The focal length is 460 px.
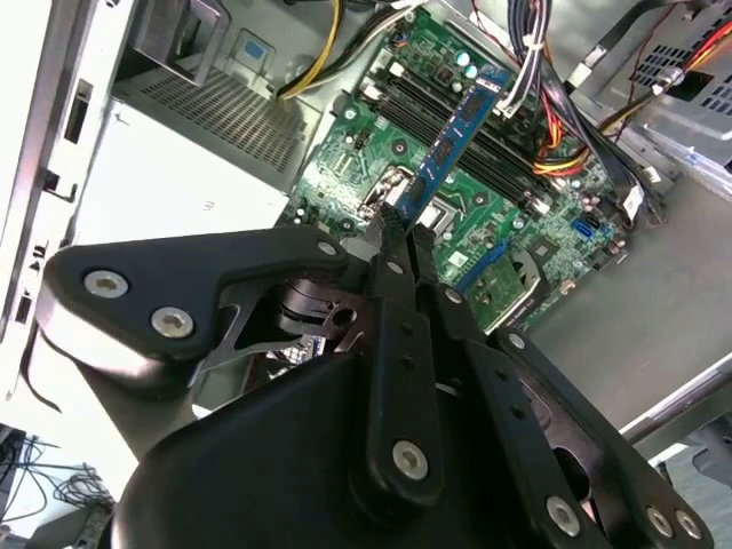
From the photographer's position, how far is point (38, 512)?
2.033m

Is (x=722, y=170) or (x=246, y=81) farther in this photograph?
(x=246, y=81)

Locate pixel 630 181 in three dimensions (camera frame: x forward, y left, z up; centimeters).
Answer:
(26.5, -15.7, 5.3)

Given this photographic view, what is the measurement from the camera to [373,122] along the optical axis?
12.64 inches

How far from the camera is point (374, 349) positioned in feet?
0.275

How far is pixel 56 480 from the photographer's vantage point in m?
1.930

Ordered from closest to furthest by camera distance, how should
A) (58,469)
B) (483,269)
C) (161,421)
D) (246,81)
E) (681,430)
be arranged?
1. (161,421)
2. (681,430)
3. (246,81)
4. (483,269)
5. (58,469)

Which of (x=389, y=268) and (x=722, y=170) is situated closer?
(x=389, y=268)

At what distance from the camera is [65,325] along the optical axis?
0.066m

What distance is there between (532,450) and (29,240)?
0.745ft

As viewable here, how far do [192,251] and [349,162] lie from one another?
0.861 feet

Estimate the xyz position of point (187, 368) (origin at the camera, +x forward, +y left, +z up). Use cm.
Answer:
(6.8, 2.7, -1.5)

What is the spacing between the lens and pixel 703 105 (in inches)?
8.81

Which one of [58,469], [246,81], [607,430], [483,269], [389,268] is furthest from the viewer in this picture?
[58,469]

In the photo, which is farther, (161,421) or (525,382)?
(525,382)

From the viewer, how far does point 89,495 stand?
1.979 metres

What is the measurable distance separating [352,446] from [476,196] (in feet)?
1.000

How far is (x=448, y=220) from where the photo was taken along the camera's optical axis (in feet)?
1.161

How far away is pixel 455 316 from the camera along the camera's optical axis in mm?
116

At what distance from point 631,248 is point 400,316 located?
32.6 cm

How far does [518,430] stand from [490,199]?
0.959 ft

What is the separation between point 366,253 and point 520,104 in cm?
21.8

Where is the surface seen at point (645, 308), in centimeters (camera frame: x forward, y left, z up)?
(32.1, -20.1, -2.6)
